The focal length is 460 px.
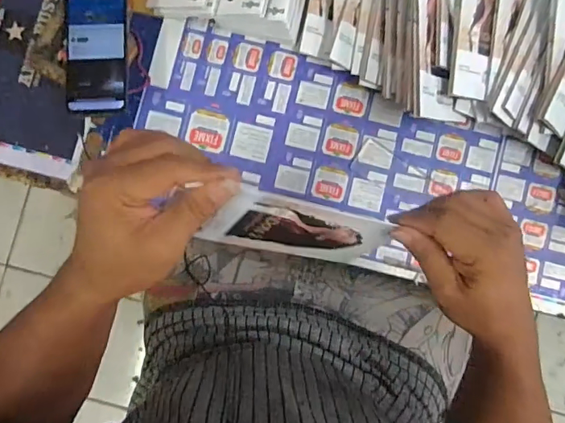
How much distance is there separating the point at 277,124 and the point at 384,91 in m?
0.144

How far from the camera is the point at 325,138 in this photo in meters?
0.618

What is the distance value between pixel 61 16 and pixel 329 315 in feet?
1.668

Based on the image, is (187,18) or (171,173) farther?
(187,18)

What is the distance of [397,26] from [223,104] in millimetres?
243

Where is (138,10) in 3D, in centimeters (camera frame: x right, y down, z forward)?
(-19.5, -27.0, 63.7)

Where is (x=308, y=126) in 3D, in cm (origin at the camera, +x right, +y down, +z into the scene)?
(3.5, -11.3, 61.9)

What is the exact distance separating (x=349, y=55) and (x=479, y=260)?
14.62 inches

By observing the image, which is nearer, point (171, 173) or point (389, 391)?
point (171, 173)

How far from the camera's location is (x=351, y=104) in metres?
0.621

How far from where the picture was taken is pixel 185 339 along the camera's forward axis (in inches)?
21.69

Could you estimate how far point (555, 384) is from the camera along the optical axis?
1.254m

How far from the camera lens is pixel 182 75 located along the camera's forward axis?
631 mm

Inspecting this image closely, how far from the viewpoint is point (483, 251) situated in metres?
0.312

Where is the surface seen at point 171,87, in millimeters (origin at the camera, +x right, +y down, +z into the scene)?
(-150, -167, 629)

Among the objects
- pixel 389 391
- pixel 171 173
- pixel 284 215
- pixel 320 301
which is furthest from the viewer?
pixel 320 301

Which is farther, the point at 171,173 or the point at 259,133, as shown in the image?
the point at 259,133

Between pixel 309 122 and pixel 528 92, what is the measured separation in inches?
10.75

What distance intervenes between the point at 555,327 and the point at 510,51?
1.023m

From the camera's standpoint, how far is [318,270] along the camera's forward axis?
24.95 inches

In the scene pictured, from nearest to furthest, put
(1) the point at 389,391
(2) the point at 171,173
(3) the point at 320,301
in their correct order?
(2) the point at 171,173
(1) the point at 389,391
(3) the point at 320,301

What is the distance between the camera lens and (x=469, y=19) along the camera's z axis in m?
0.554

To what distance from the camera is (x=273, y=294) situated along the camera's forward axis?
1.886 feet
